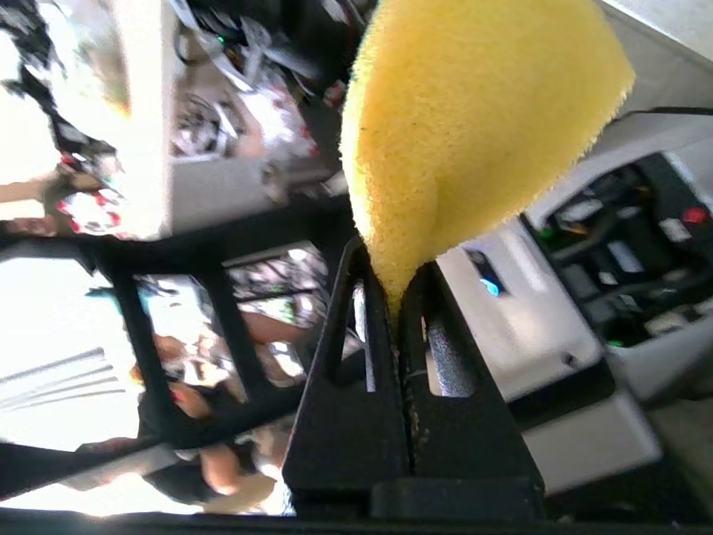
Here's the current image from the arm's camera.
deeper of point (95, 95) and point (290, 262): point (95, 95)
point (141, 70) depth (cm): 125
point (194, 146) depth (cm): 298
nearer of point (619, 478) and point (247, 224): point (247, 224)
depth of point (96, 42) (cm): 135
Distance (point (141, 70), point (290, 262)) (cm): 125
